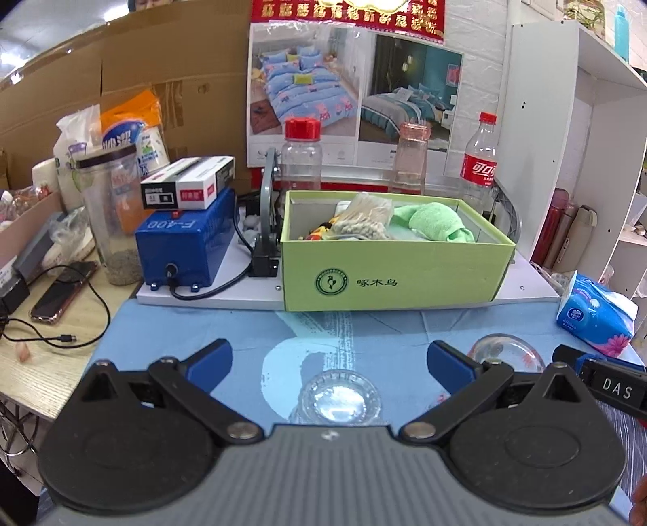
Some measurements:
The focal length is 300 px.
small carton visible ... yes
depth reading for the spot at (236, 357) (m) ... 0.287
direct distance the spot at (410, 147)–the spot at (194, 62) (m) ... 0.414
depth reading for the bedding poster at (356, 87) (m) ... 0.465
